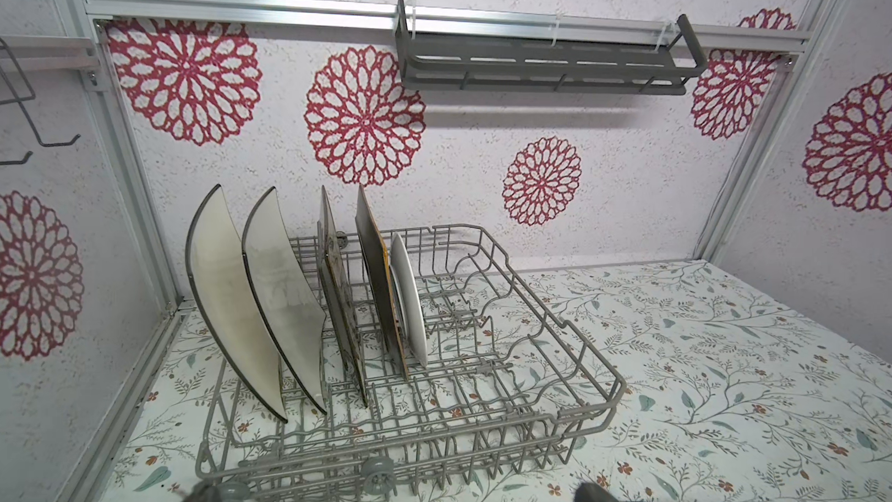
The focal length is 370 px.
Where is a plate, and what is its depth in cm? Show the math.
Position in the image: (414, 327)
Edges: (395, 233), (421, 364)
Size in the image = √((421 - 395)² + (364 - 233)²) = 134 px
Real size ≈ 16.4 cm
Distance = focal length · real size / size in the image = 370 · 16.4 / 134 = 45.3 cm
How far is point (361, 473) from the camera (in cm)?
39.6
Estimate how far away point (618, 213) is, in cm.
82.8
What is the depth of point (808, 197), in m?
0.715
